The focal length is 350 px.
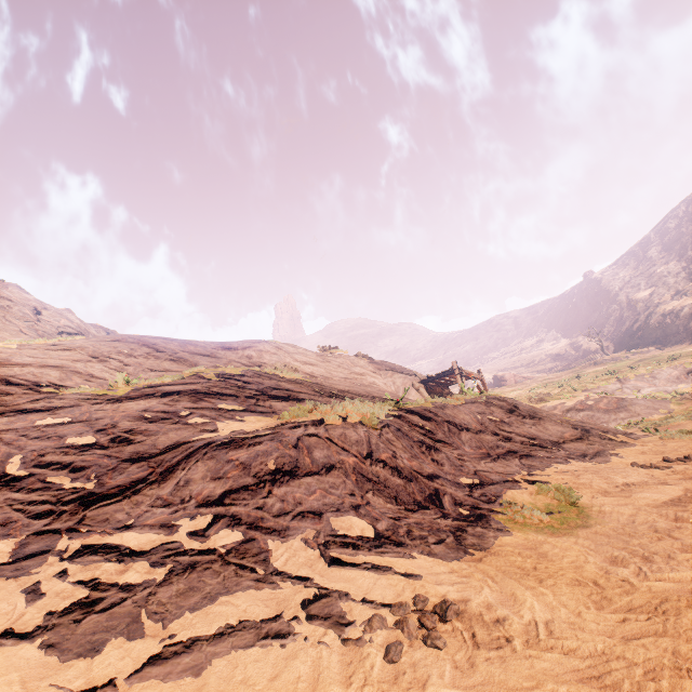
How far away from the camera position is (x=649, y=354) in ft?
172

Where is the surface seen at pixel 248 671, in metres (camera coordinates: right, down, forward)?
(-0.58, 1.92, 2.04)

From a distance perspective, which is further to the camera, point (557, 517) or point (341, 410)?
point (341, 410)

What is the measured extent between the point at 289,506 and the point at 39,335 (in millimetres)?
29754

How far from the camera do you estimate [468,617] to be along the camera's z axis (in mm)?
2531

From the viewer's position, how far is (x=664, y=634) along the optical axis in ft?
7.23

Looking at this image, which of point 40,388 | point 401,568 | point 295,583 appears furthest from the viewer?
point 40,388

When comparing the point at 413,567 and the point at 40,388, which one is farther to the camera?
the point at 40,388

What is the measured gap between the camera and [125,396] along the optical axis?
746 centimetres

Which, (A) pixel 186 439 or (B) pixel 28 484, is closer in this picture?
(B) pixel 28 484

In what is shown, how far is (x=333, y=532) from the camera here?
11.9ft

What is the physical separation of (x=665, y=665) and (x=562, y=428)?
8747 millimetres

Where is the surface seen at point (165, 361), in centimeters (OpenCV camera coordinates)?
(-624, 54, 1199)

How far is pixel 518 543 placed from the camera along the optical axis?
393 cm

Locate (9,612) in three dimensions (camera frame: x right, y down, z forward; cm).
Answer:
(-248, 196, 255)

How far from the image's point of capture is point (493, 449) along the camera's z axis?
24.1 ft

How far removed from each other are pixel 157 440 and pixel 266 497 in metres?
2.69

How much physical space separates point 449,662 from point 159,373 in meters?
11.1

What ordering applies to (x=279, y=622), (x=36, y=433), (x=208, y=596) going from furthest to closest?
(x=36, y=433) > (x=208, y=596) > (x=279, y=622)

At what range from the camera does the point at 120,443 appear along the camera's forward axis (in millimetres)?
5527

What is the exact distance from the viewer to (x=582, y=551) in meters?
3.64

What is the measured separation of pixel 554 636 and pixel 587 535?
2.16m

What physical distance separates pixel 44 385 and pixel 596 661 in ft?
36.3
